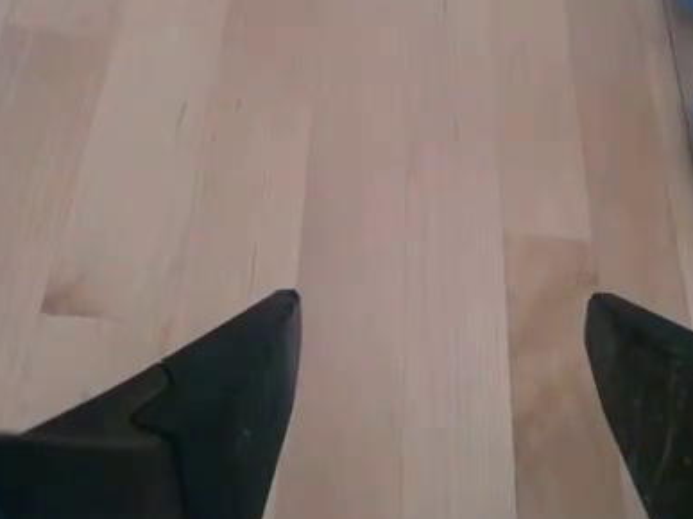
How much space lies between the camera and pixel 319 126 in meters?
0.268

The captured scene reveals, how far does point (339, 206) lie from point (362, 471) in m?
0.109

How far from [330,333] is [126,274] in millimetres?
83

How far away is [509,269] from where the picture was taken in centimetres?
25.8

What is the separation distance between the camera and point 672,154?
0.295 meters

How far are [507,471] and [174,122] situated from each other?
0.661ft

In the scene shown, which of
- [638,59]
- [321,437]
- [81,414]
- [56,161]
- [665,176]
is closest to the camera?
[81,414]

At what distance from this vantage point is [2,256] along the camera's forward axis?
0.228 m

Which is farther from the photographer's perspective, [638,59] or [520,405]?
[638,59]

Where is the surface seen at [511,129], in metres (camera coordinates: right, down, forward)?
(0.083, -0.066, 0.284)

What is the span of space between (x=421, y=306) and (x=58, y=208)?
0.500ft

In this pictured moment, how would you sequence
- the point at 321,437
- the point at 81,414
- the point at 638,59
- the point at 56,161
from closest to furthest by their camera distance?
the point at 81,414, the point at 321,437, the point at 56,161, the point at 638,59

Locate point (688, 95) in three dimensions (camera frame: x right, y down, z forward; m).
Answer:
(0.195, -0.093, 0.311)

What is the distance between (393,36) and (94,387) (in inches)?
8.35

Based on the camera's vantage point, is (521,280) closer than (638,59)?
Yes

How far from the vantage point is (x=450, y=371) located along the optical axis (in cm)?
23.6

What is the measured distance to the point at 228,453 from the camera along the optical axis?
0.073 m

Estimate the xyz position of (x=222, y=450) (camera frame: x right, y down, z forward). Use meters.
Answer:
(-0.014, 0.023, 0.071)

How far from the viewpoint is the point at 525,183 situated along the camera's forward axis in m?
0.275

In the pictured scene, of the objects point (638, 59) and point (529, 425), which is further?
point (638, 59)

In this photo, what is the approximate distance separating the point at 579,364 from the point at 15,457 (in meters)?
0.243

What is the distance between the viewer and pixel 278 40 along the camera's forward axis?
0.923ft

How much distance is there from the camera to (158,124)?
0.841 ft
